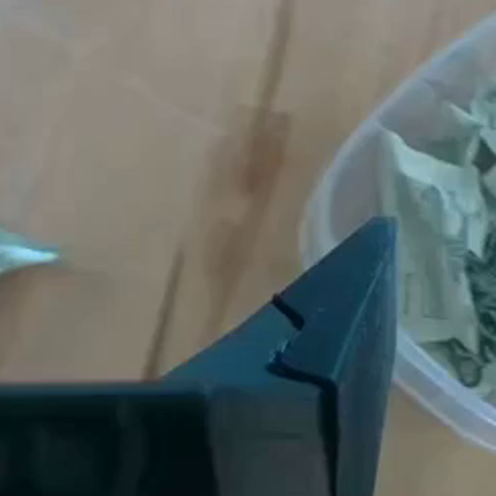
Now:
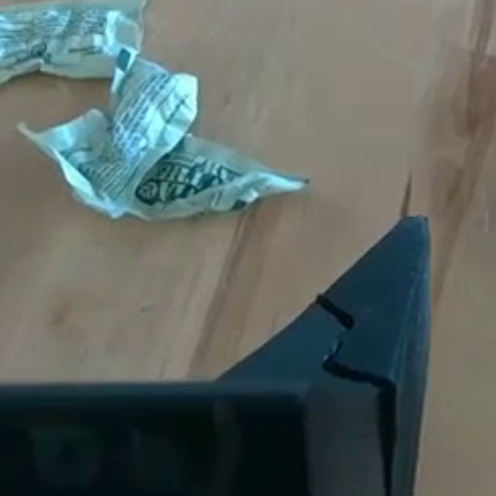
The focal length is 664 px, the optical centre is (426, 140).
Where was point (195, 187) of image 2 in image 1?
out of view
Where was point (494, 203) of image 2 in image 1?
[273, 263]
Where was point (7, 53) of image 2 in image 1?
out of view
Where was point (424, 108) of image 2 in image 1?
[202, 167]
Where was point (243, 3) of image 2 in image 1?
[6, 61]
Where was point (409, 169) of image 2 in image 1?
[182, 231]
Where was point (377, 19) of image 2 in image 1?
[157, 76]
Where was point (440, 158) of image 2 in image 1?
[216, 219]
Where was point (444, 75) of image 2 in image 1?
[226, 133]
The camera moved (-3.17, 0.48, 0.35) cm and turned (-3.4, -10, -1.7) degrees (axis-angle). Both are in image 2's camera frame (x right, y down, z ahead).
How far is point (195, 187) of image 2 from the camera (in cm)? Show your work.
Match in image 1: out of view, so can't triangulate
Depth: about 17.5 cm
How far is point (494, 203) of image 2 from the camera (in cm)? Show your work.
Match in image 1: (273, 263)
Lens distortion: small
With the camera's turn undone = (273, 263) rotated by (3.4, 10, 1.7) degrees = (389, 217)
Disparity in x = 389 - 494 = -105 px
Pixels from centre = 389 - 426 = -37 px
Depth = (focal length * move right - pixels from centre * move ahead) / disparity = (664 * (-3.17) - (-37) * 0.35) / (-105) = (-2104.88 - (-12.95)) / (-105) = -2091.93 / (-105) = 19.9 cm
